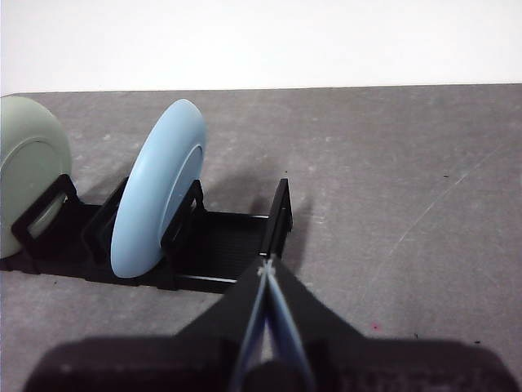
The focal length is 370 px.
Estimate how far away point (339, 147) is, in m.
0.599
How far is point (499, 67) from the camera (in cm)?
68.6
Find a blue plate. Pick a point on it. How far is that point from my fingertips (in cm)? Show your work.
Where the fingertips would meet: at (267, 265), depth ≈ 13.4 cm
Blue plate: at (169, 162), depth ≈ 32.3 cm
Forward = object depth − fingertip depth = 32.3 − 13.4 = 18.9 cm
Right of the fingertips ≈ -8.6 cm
Down from the fingertips ≈ -5.4 cm
Total distance = √(forward² + right² + down²) = √(18.9² + (-8.6)² + (-5.4)²) = 21.5 cm
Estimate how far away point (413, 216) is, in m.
0.466
